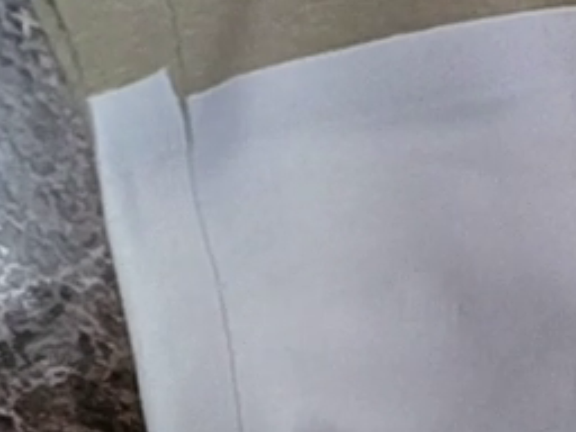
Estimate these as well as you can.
The estimated depth of the surface at (46, 25) from the camera is 9 cm.
The camera sees the surface at (550, 313) at a depth of 11 cm.
The distance from the camera to the surface at (534, 307) is 11 cm.
The camera sees the surface at (187, 118) at a depth of 10 cm.
